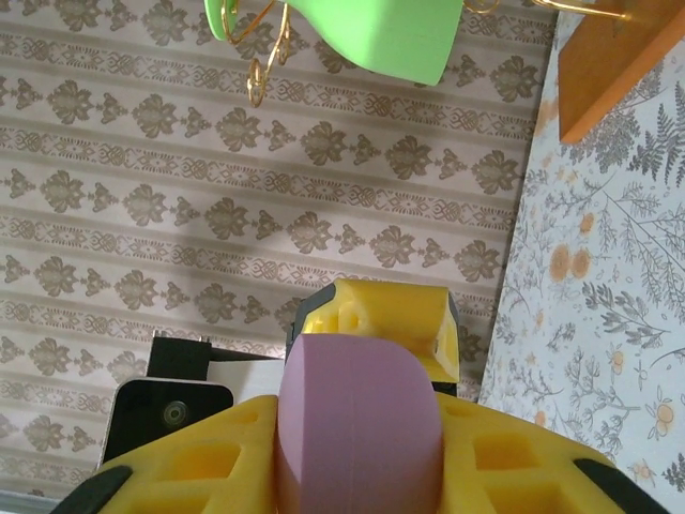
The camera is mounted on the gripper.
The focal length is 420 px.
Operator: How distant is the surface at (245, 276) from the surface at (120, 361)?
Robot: approximately 266mm
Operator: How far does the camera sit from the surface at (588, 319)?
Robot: approximately 371mm
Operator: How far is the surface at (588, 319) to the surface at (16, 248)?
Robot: approximately 830mm
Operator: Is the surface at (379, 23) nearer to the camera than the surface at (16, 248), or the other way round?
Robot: the surface at (379, 23)
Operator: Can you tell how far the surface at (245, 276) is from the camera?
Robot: approximately 685mm
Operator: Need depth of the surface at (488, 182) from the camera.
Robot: approximately 655mm
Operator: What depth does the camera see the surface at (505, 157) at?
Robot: approximately 649mm
